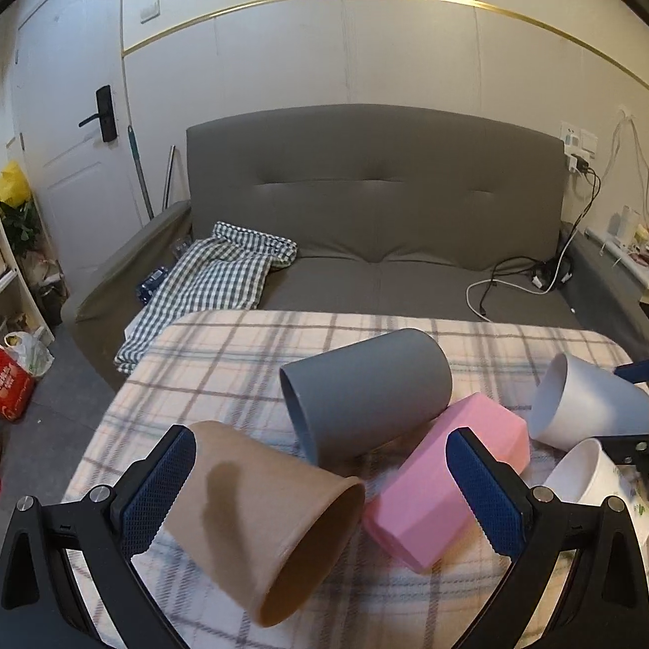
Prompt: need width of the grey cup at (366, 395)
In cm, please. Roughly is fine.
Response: A gripper closing on the grey cup at (366, 395) needs an opening of about 6 cm.

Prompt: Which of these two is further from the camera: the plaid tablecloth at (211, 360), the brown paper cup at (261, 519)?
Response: Of the plaid tablecloth at (211, 360) and the brown paper cup at (261, 519), the one sitting further away is the plaid tablecloth.

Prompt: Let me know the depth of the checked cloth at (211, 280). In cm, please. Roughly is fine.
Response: The camera sees the checked cloth at (211, 280) at a depth of 69 cm.

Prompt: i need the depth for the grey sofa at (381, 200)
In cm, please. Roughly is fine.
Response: The estimated depth of the grey sofa at (381, 200) from the camera is 76 cm.

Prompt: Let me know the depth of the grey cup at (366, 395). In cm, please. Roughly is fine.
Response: The estimated depth of the grey cup at (366, 395) from the camera is 17 cm.

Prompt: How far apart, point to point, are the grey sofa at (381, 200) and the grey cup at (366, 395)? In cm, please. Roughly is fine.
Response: The distance from the grey sofa at (381, 200) to the grey cup at (366, 395) is 74 cm.

